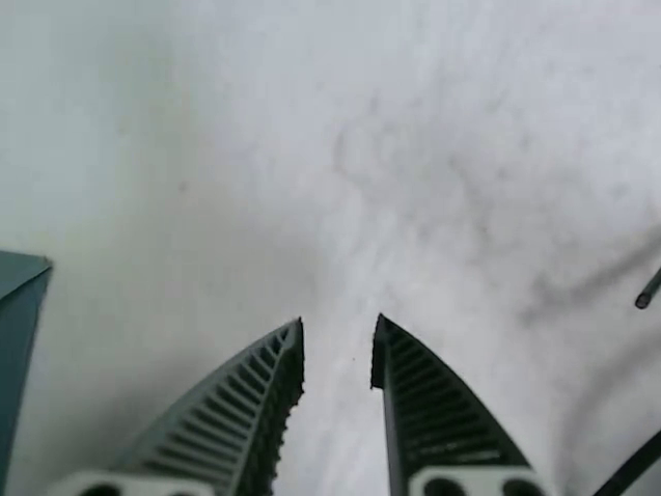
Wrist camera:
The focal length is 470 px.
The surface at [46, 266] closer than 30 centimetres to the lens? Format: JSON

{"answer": true}

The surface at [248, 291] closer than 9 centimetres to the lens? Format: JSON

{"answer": false}

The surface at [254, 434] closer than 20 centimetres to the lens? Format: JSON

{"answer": true}

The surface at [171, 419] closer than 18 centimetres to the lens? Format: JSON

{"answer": true}

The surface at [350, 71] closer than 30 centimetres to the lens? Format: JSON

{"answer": true}

